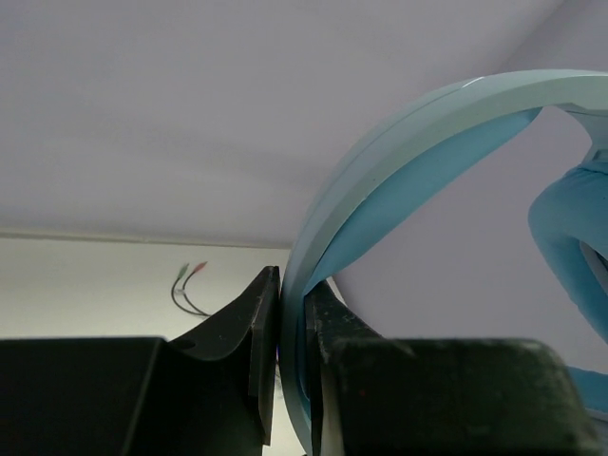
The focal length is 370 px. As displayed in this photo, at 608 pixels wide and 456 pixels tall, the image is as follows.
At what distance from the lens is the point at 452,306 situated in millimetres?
869

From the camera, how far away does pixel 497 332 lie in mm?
795

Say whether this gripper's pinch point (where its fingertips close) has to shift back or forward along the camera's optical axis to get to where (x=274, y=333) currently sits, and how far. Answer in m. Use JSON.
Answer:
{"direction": "back", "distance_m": 0.029}

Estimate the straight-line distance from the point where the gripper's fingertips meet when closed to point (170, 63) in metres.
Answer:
0.504

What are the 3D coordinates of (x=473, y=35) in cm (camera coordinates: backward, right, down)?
(-73.3, 33.2, -39.4)

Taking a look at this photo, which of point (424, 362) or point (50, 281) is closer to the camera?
point (424, 362)

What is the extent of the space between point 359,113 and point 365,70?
9.9cm

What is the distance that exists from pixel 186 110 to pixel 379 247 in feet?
2.057

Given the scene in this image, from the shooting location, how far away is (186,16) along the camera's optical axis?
0.495 meters

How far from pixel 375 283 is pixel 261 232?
0.343 metres

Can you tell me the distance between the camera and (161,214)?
2.532ft

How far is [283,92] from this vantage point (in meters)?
0.658

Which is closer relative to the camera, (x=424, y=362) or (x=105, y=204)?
(x=424, y=362)

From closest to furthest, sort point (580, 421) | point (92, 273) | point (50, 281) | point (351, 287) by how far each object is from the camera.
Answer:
point (580, 421)
point (50, 281)
point (92, 273)
point (351, 287)

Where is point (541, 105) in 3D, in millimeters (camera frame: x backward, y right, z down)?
(-104, 66, -36)

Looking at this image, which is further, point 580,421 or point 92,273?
point 92,273

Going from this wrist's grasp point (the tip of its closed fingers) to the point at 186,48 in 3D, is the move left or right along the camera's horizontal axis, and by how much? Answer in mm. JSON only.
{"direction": "left", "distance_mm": 166}

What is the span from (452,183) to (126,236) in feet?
2.450

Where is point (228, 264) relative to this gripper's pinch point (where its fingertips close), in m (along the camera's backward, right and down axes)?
(-0.753, -0.184, 0.060)

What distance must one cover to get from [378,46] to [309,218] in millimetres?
650

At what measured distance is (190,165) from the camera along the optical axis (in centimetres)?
70.3

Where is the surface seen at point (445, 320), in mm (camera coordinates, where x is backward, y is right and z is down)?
(-880, 329, 207)

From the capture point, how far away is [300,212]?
0.982 meters

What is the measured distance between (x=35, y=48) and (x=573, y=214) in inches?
22.89

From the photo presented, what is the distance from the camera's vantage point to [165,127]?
2.026 ft

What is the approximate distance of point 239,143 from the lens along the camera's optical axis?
2.337ft

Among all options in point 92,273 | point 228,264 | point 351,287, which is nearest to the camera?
point 92,273
